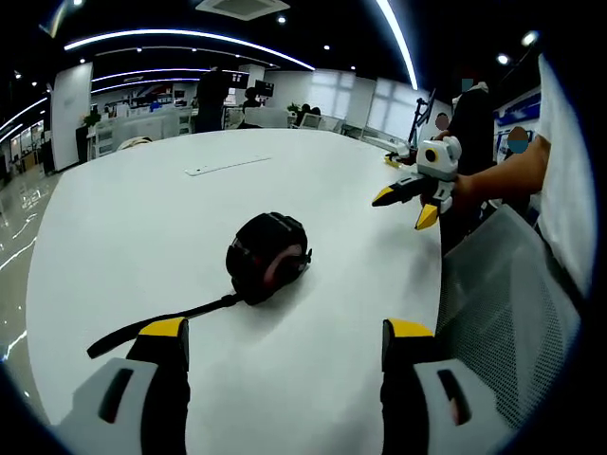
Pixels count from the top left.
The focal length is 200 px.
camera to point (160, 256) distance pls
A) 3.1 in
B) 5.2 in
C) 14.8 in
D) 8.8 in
D) 8.8 in
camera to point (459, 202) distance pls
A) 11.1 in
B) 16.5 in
A) 11.1 in
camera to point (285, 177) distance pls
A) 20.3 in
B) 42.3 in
A) 20.3 in
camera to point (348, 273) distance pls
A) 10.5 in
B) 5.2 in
A) 10.5 in
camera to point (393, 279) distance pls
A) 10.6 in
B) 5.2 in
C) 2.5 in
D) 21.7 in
A) 10.6 in
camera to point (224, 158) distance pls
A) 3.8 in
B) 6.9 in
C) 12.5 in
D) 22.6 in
D) 22.6 in
